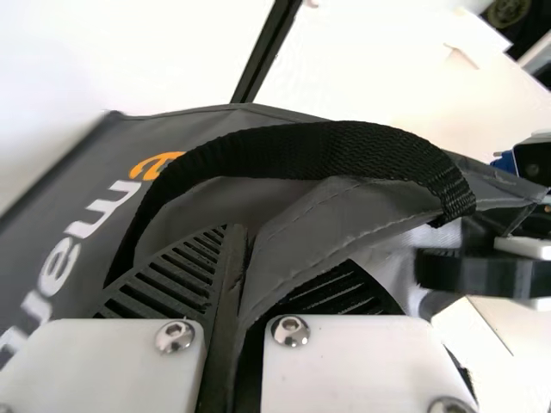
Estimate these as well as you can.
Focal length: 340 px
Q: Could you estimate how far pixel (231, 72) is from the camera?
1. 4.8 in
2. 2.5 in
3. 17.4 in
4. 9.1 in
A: 3
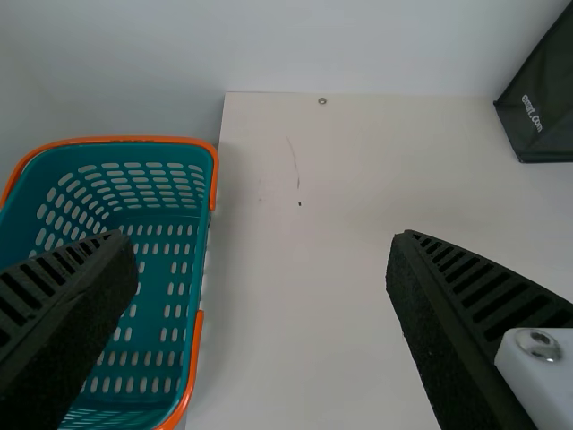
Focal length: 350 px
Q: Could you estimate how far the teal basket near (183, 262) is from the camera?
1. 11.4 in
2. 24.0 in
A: 2
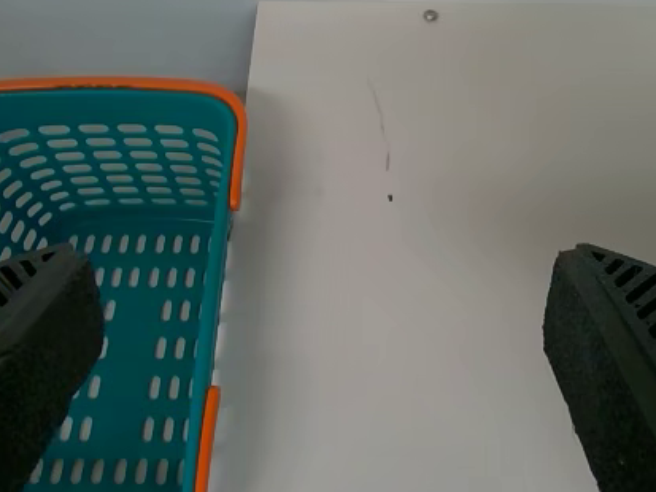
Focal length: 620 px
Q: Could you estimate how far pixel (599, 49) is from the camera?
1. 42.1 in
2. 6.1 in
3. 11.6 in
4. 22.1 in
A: 4
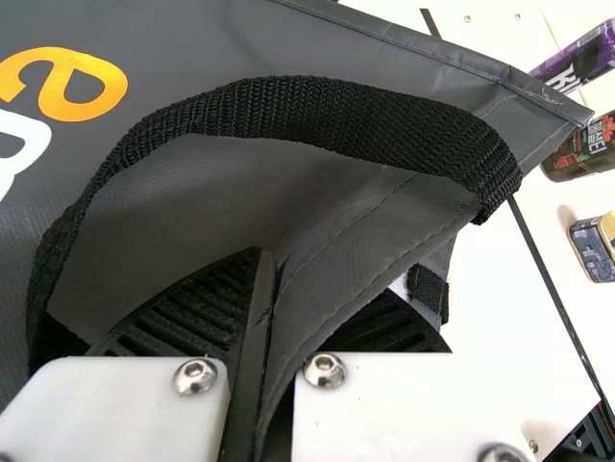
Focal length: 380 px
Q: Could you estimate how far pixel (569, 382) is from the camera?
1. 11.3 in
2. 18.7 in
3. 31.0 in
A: 2
